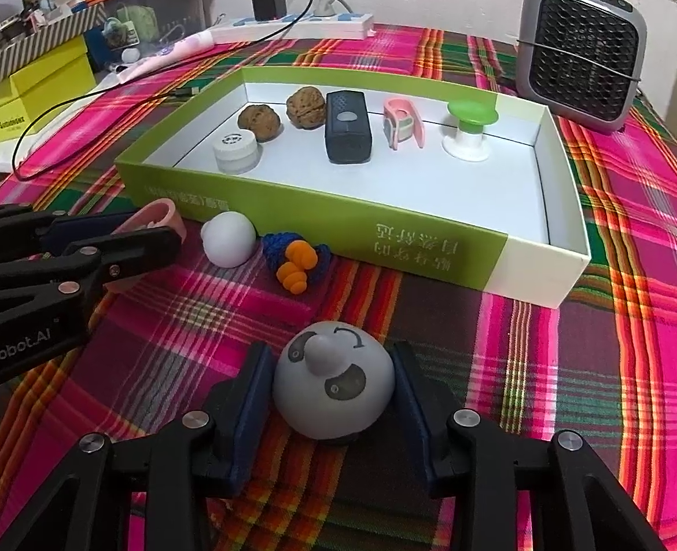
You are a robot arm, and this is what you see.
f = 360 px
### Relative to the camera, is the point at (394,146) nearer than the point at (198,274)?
No

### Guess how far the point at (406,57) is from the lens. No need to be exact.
I'd estimate 0.34 meters.

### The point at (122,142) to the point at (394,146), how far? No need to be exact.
The distance is about 0.23 meters.

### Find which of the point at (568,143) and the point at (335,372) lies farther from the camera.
The point at (568,143) is the farther one.

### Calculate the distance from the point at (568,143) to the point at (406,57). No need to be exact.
I'd say 0.21 meters.

